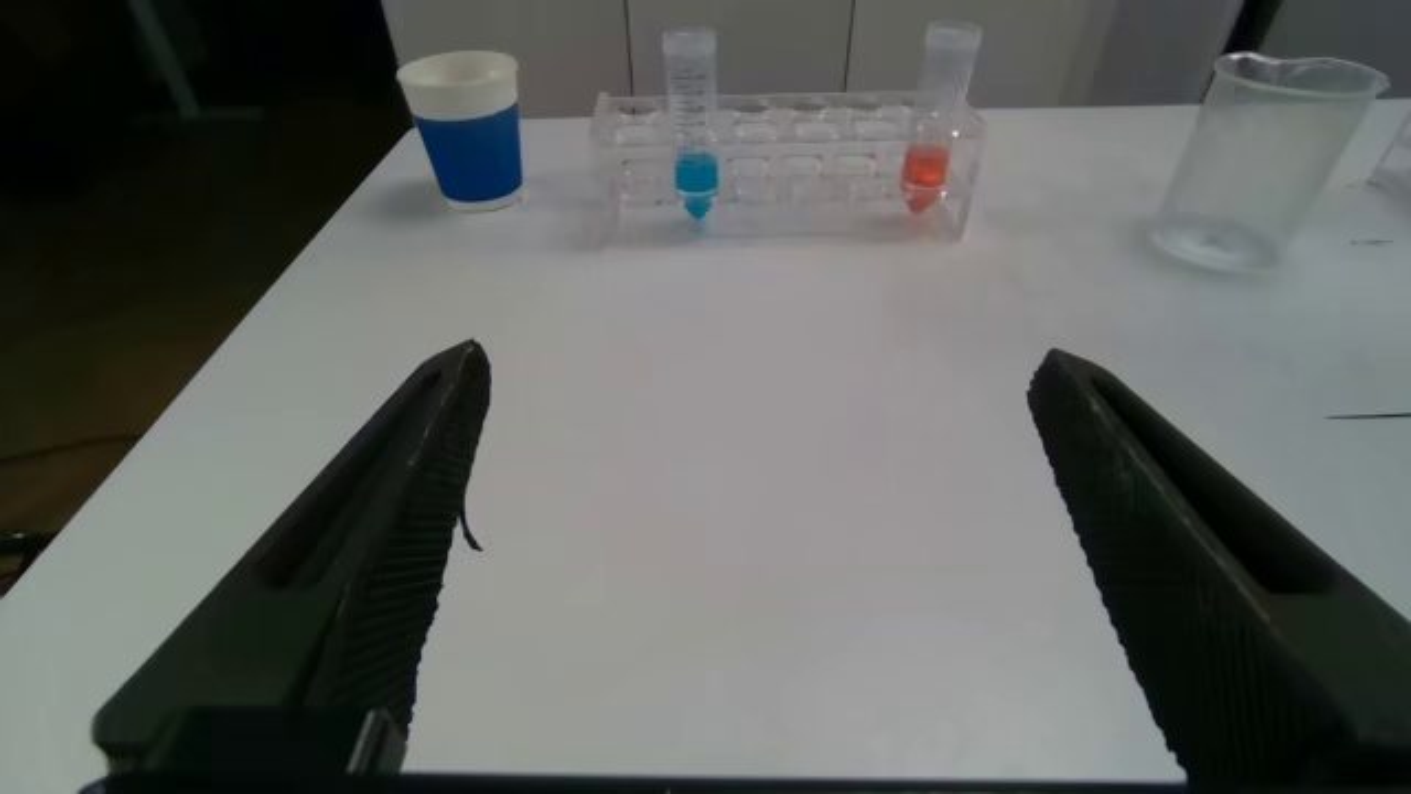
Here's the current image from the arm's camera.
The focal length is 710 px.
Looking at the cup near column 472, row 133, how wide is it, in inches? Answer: 2.6
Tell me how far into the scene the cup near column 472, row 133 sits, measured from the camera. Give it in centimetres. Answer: 46.7
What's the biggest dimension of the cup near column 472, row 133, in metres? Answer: 0.107
